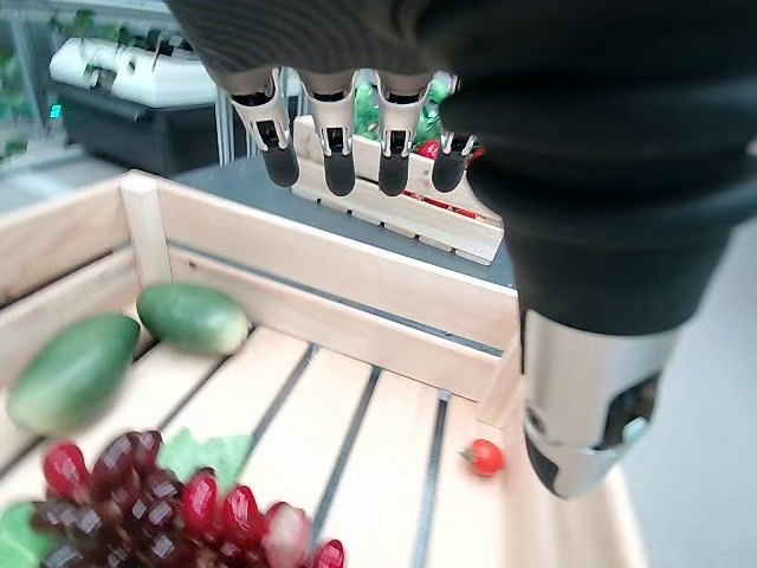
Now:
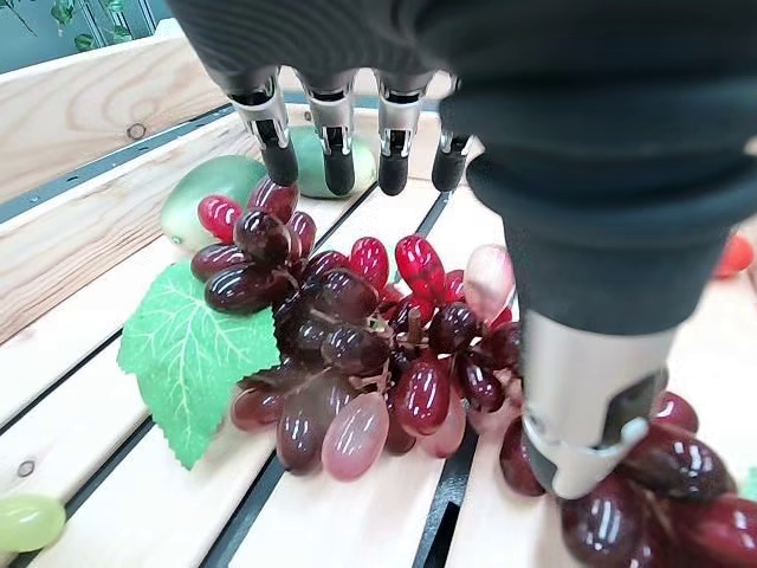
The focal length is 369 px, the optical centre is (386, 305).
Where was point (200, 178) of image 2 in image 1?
[61, 351]
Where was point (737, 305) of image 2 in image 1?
[497, 505]
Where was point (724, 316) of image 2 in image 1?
[486, 516]
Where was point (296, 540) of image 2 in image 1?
out of view
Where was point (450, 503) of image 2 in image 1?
out of view
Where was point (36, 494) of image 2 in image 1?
out of view
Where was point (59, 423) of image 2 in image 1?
out of view
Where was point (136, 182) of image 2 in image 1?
out of view
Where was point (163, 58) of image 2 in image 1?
[42, 229]
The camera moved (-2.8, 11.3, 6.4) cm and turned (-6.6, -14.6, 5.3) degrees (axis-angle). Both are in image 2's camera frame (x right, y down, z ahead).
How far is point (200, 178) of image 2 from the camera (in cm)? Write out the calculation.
Same point in image 1: (61, 351)
Lens distortion: small
Corrected for the turn = (61, 351) rotated by (6.6, 14.6, -5.3) degrees = (205, 325)
Parallax in y = 325 − 178 = 147 px
Pixels from centre = 325 − 305 = 20 px
Depth = (focal length × move down − pixels from centre × move ahead) / parallax = (369 × 11.3 − 20 × 6.4) / 147 = (4169.7 − 128) / 147 = 4041.7 / 147 = 27.5 cm
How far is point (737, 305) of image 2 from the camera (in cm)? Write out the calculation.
Same point in image 1: (497, 505)
Lens distortion: small
Corrected for the turn = (497, 505) rotated by (6.6, 14.6, -5.3) degrees = (619, 457)
Parallax in y = 457 − 305 = 152 px
Pixels from centre = 457 − 305 = 152 px
Depth = (focal length × move down − pixels from centre × move ahead) / parallax = (369 × 11.3 − 152 × 6.4) / 152 = (4169.7 − 972.8) / 152 = 3196.9 / 152 = 21.0 cm
